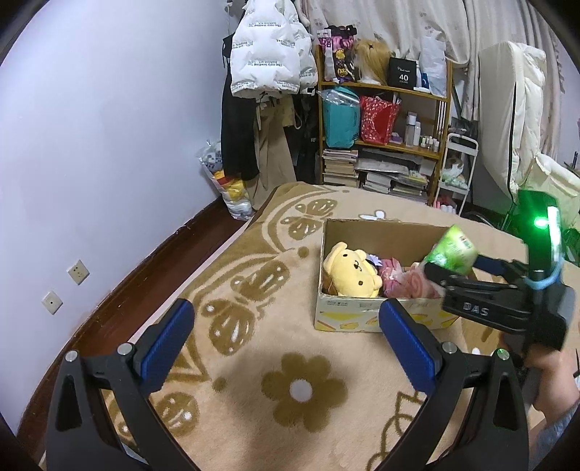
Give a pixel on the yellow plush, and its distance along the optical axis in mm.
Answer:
(350, 273), 288 mm

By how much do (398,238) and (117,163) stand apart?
1.06 meters

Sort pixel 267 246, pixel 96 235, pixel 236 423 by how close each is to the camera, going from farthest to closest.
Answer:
1. pixel 96 235
2. pixel 267 246
3. pixel 236 423

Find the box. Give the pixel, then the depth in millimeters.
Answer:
(363,319), 282 millimeters

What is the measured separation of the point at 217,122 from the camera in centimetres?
115.7

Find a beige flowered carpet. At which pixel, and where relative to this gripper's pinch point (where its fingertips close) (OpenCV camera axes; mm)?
(275, 344), offset (-17, 130, 182)

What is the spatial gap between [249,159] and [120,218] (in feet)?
2.36

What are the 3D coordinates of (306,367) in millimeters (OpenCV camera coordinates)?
(28, 188, 282)

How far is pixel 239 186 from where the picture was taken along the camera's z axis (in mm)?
1208

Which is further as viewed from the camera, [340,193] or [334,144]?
[334,144]

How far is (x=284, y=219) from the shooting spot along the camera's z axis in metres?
0.58

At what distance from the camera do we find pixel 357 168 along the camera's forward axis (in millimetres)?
1174

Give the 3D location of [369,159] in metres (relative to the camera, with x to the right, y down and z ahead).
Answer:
(0.469, -0.435, 1.163)

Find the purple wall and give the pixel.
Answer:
(91, 145)

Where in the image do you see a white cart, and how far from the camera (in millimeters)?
(456, 170), 933 millimeters

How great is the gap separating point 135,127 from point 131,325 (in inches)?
36.20

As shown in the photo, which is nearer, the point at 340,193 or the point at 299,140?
the point at 340,193

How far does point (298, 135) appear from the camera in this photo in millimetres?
1211

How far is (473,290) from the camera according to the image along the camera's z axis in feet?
0.42

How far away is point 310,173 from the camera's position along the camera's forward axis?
1307 mm

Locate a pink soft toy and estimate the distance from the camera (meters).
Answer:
(402, 281), 0.331 meters

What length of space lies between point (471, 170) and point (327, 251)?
109.1 centimetres

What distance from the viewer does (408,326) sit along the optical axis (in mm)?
79
